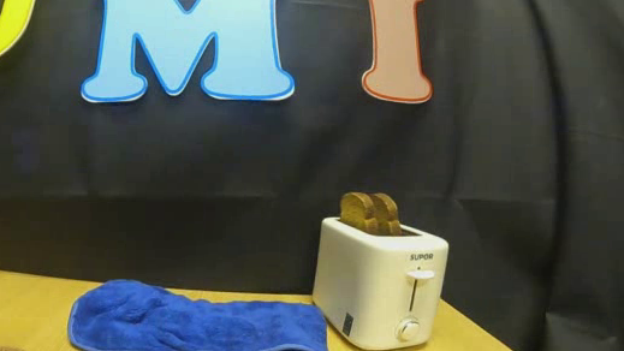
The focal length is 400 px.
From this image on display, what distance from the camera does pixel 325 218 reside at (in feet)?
2.093

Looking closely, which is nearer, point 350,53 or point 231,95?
point 231,95

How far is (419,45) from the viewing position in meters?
0.679

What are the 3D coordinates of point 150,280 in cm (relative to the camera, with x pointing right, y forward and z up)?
(-26.6, 58.0, -20.1)

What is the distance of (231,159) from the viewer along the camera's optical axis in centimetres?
59.9

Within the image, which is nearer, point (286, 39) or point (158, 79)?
point (158, 79)

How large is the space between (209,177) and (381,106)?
32.7 cm

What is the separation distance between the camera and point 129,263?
570mm

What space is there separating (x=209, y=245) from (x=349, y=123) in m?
0.328

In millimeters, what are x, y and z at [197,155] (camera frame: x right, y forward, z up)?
(-178, 587, 37)

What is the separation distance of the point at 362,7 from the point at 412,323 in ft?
1.931

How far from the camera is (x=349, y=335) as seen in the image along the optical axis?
0.449 metres

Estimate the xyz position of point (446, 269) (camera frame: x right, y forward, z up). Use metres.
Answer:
(0.267, 0.682, -0.187)

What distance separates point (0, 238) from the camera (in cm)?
51.3

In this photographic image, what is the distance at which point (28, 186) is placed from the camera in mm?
521

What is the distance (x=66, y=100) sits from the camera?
53.4cm

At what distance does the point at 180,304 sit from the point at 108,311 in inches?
3.88

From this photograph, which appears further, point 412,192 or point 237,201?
point 412,192

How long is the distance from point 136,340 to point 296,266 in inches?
12.26

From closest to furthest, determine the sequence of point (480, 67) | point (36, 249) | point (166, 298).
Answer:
1. point (166, 298)
2. point (36, 249)
3. point (480, 67)

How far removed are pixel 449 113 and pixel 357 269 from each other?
404 millimetres

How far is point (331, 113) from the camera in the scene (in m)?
0.635

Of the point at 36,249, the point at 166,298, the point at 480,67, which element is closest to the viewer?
the point at 166,298
